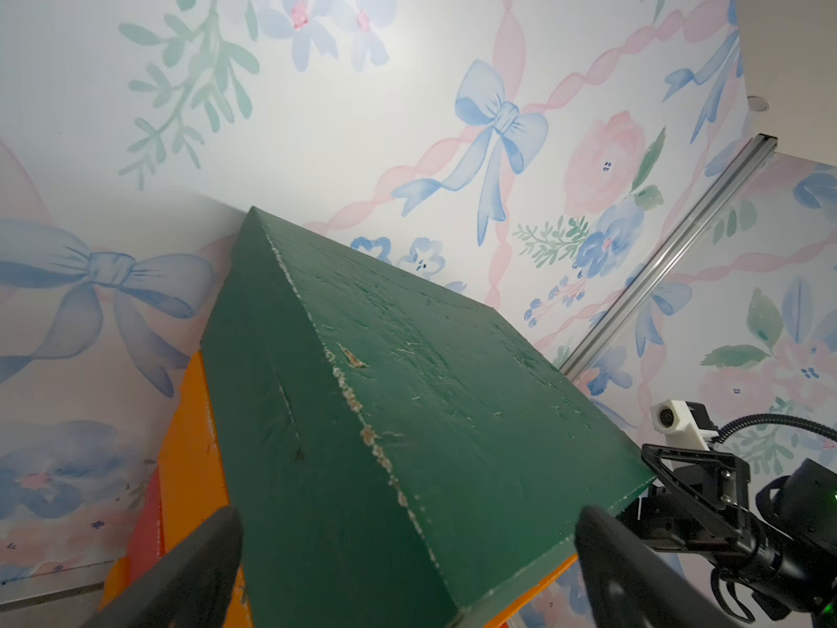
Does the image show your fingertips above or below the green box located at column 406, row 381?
below
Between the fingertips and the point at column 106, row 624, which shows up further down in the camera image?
the point at column 106, row 624
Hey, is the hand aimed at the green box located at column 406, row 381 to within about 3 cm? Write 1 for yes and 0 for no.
1
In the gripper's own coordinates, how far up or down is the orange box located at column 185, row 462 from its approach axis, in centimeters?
down by 11.6 cm
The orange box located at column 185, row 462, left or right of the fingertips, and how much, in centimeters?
left by 16.7 cm
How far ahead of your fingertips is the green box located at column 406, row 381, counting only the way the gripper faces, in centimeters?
7.8 cm
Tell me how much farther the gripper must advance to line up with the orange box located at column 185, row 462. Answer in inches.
4.9 in
